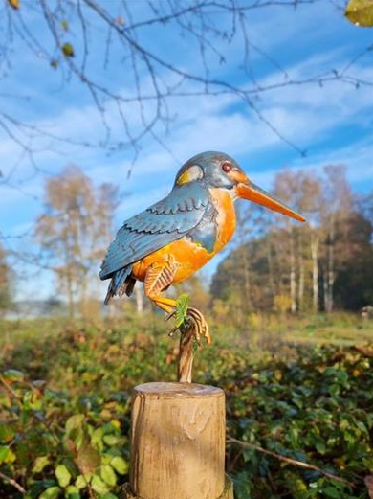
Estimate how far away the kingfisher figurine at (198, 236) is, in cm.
41.0
